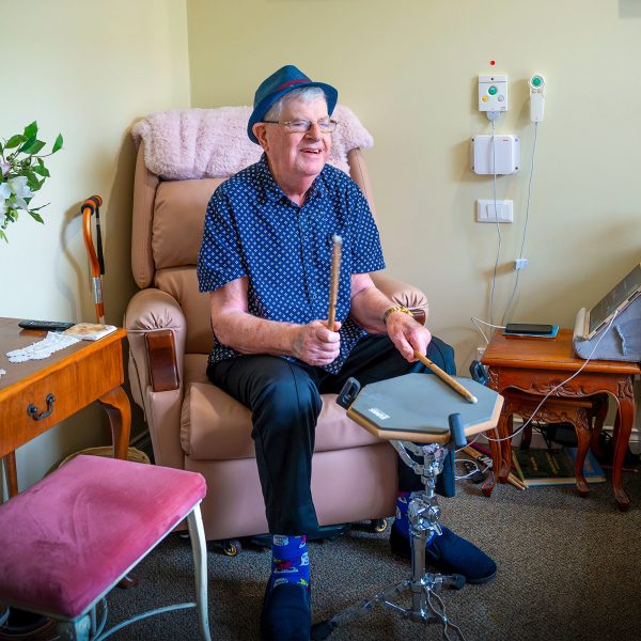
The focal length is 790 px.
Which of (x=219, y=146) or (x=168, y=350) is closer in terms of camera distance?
(x=168, y=350)

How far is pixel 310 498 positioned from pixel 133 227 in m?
1.12

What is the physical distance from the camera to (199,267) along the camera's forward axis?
6.40 ft

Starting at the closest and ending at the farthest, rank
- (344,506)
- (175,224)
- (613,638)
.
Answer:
(613,638) < (344,506) < (175,224)

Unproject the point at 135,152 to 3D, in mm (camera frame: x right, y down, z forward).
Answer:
(-589, -535, 2518)

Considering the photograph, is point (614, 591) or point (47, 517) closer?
point (47, 517)

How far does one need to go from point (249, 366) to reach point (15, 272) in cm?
66

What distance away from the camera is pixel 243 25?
103 inches

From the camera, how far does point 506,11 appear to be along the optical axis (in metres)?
2.37

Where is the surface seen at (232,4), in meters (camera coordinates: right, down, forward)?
(-0.29, -1.04, 2.62)

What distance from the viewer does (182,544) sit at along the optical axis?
2053 mm

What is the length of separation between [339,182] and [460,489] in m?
0.96

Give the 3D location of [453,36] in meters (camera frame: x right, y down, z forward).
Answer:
(0.41, -0.87, 2.42)

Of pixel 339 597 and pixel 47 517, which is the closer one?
pixel 47 517

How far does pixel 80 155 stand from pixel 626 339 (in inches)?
61.8

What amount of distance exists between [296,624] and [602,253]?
4.84ft

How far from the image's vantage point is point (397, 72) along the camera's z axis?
2.50 metres

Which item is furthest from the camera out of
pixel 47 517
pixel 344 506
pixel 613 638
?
pixel 344 506

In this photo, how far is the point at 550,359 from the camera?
215 cm

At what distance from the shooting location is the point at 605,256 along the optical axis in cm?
244

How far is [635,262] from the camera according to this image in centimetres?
241

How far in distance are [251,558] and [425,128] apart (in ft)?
4.63

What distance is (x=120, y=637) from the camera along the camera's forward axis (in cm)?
170
